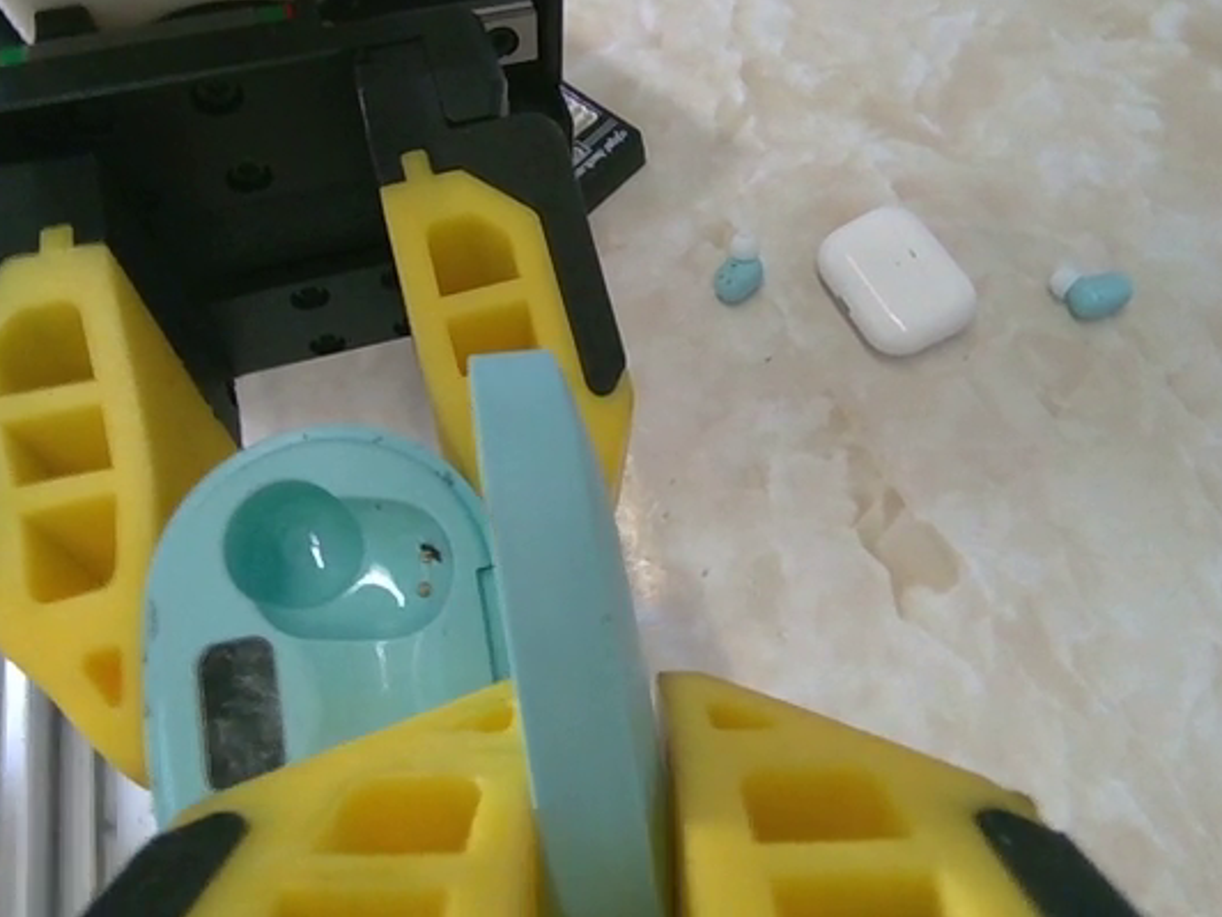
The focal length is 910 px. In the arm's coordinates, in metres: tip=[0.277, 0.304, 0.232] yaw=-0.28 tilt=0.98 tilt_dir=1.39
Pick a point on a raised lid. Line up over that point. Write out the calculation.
Raised lid: pixel (561, 600)
Going straight down, the gripper lands at: (610, 719)
Offset right in the picture ~ 0.001 m
Offset up in the picture ~ 0.002 m
Picture right, in the arm's axes = (cos(yaw), sin(yaw)) = (cos(-0.28), sin(-0.28)) = (0.961, -0.276)
Picture up, in the arm's axes = (-sin(yaw), cos(yaw)) = (0.276, 0.961)
Move = offset right * picture right + offset up * picture up = 0.001 * (0.961, -0.276) + 0.002 * (0.276, 0.961) = (0.002, 0.002) m
Goal = tip + move = (0.277, 0.304) + (0.002, 0.002) = (0.279, 0.306) m
Distance to move = sqrt(0.002**2 + 0.002**2) = 0.003 m
Lined up before moving (within 0.02 m)? 0.003 < 0.02, so yes
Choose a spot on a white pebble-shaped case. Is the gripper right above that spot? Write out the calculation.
White pebble-shaped case: pixel (896, 276)
Going straight down, the gripper lands at: (610, 719)
Offset right in the picture ~ 0.084 m
Offset up in the picture ~ 0.185 m
Picture right, in the arm's axes = (cos(yaw), sin(yaw)) = (cos(-0.28), sin(-0.28)) = (0.961, -0.276)
Picture up, in the arm's axes = (-sin(yaw), cos(yaw)) = (0.276, 0.961)
Move = offset right * picture right + offset up * picture up = 0.084 * (0.961, -0.276) + 0.185 * (0.276, 0.961) = (0.132, 0.155) m
Goal = tip + move = (0.277, 0.304) + (0.132, 0.155) = (0.409, 0.459) m
Distance to move = sqrt(0.132**2 + 0.155**2) = 0.204 m
Lined up (within 0.02 m)? 0.204 >= 0.02, so no
